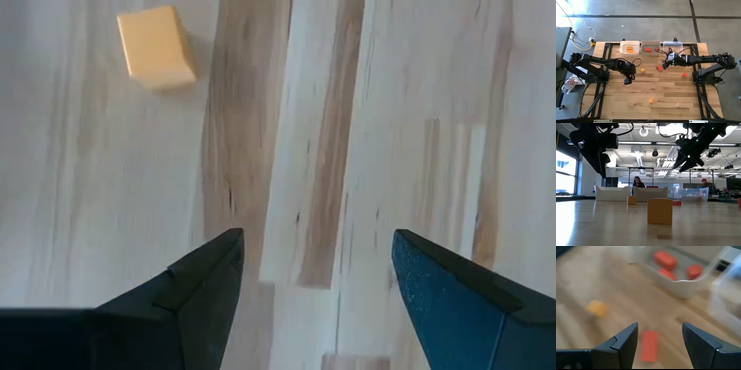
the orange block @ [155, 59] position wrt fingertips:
80 mm to the left, then 59 mm up, then 81 mm forward.
